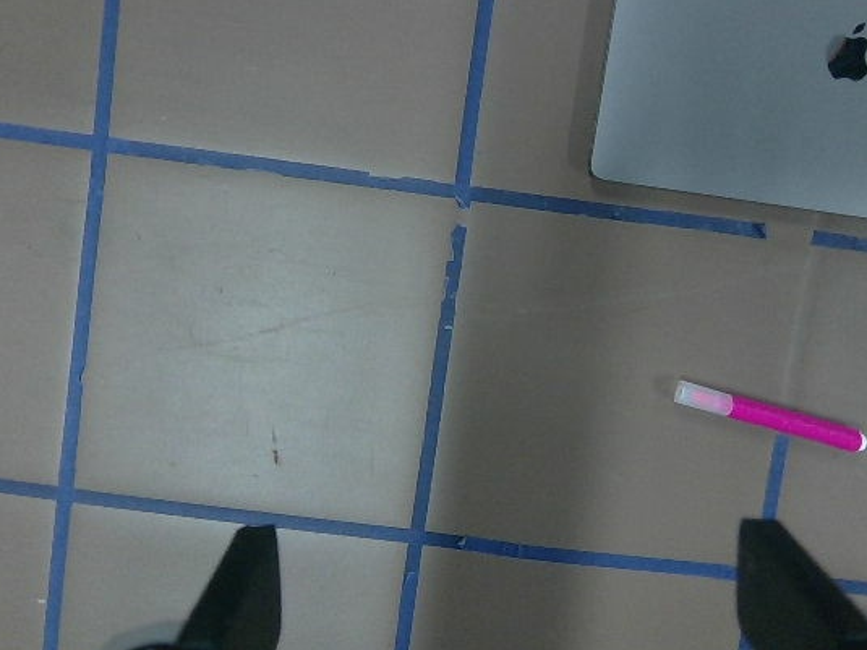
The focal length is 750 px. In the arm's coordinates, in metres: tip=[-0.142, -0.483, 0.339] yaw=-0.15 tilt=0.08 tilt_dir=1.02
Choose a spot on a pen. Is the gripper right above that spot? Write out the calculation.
Pen: at (768, 417)
Going straight down, the gripper lands at: (452, 333)
Offset right in the image ~ 0.210 m
Offset up in the image ~ -0.060 m
Image right, in the arm's axes = (cos(yaw), sin(yaw)) = (cos(-0.15), sin(-0.15)) = (0.989, -0.149)
Image up, in the arm's axes = (-sin(yaw), cos(yaw)) = (0.149, 0.989)
Move = offset right * image right + offset up * image up = 0.210 * (0.989, -0.149) + (-0.060) * (0.149, 0.989) = (0.199, -0.091) m
New position = tip + move = (-0.142, -0.483) + (0.199, -0.091) = (0.057, -0.574) m
Length of the move = sqrt(0.199**2 + (-0.091)**2) = 0.219 m
Lined up (within 0.02 m)? 0.219 >= 0.02, so no
